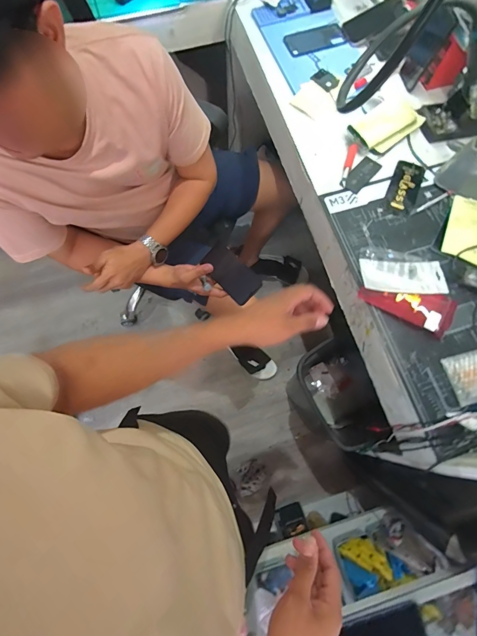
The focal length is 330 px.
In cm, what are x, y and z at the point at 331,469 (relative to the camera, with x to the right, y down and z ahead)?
(35.8, 58.5, 129.3)

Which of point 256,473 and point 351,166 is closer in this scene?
point 351,166

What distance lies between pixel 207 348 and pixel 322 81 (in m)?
0.793

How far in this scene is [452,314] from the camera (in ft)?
2.180

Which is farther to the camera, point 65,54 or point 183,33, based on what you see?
point 183,33

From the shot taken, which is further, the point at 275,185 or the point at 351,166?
the point at 275,185

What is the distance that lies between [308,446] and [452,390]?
2.674ft

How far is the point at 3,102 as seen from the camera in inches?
14.63

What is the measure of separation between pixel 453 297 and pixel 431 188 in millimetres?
267

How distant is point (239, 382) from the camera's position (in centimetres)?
141.0

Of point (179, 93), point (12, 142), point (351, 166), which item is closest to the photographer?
point (12, 142)

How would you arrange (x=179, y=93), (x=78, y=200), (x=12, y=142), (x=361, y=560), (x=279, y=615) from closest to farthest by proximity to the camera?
(x=279, y=615) < (x=12, y=142) < (x=179, y=93) < (x=78, y=200) < (x=361, y=560)

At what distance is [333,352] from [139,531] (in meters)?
1.209

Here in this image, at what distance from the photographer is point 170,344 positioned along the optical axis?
44.8cm

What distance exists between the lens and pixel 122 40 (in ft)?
1.663

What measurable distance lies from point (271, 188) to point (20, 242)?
28.95 inches

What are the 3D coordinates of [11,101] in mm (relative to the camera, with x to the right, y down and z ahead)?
(-255, -243, 374)

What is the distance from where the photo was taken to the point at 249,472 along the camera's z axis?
50.12 inches

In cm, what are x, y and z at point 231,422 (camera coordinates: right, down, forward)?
(-2.9, 43.3, 138.0)

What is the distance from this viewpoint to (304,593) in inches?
14.49

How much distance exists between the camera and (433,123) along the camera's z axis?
2.637 feet

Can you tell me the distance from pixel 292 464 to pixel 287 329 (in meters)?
0.995

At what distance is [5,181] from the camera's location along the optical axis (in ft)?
1.842
